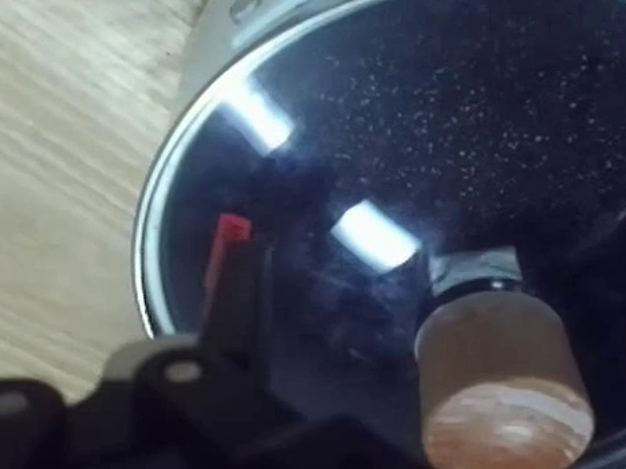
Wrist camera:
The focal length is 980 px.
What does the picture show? It shows a robot gripper close to a glass-lidded pot on a light wood-grain surface.
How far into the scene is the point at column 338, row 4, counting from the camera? 190mm
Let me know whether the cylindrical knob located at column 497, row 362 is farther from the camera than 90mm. yes
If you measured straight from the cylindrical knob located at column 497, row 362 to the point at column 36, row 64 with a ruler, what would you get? 170mm
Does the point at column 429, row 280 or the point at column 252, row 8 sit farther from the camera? the point at column 429, row 280
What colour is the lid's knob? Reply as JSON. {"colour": "brown"}
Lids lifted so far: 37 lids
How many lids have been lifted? 37 lids
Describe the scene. A close-up shows a pot with a glass lid resting on a light wood-grain surface. The lid has a metal rim, a wooden cylindrical knob and bright light reflections, with small specks across the glass. Dark gripper parts reach in from the lower left, near something red.
